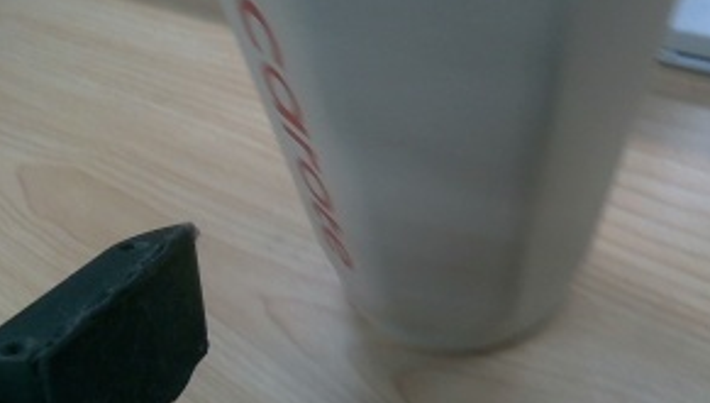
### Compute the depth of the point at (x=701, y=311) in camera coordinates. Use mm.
about 140 millimeters

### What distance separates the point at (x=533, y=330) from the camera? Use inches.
about 5.8 inches

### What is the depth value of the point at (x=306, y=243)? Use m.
about 0.188 meters

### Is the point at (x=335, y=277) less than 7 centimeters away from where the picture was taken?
no

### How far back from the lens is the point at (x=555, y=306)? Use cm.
about 14.6 centimeters

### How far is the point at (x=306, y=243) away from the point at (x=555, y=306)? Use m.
about 0.086 meters

